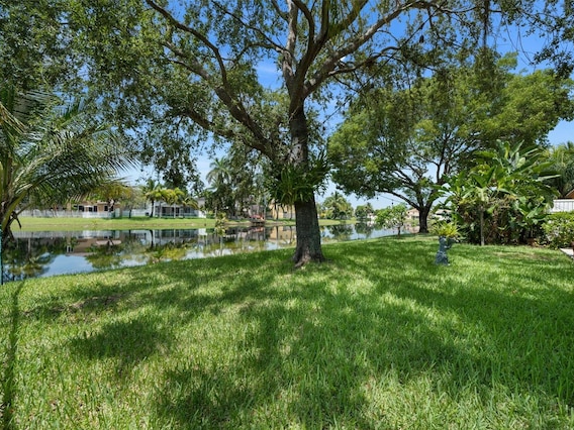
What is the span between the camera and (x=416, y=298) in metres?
3.98

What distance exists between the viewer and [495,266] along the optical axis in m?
6.33

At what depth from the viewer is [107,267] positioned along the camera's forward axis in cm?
1014

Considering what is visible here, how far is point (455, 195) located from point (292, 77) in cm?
822

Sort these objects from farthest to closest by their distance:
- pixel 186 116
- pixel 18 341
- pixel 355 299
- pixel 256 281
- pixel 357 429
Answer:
1. pixel 186 116
2. pixel 256 281
3. pixel 355 299
4. pixel 18 341
5. pixel 357 429

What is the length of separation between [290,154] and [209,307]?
4.14m

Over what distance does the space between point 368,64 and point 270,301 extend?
652 cm

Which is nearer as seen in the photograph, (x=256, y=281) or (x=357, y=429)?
(x=357, y=429)

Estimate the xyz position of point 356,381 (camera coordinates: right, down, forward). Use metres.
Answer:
(0.48, 1.15, 2.09)

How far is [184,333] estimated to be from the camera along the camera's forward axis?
9.96ft

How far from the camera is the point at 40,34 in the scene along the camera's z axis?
18.3 ft

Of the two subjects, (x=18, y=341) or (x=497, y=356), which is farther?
(x=18, y=341)

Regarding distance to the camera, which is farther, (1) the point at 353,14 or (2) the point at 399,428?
(1) the point at 353,14

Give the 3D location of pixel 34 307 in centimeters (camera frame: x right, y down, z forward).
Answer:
(-341, 125, 424)

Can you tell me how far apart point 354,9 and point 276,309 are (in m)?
3.48

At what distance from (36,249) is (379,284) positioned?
17.5 m

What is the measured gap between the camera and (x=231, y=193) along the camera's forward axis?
32.4 feet

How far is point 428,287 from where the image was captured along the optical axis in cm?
458

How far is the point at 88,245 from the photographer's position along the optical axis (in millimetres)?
17801

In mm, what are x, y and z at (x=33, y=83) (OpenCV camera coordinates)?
(-5330, -2782, 6613)

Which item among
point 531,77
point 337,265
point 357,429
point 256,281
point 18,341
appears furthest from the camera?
point 531,77

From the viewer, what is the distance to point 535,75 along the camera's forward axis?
15.1 meters

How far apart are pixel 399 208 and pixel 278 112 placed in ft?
64.9
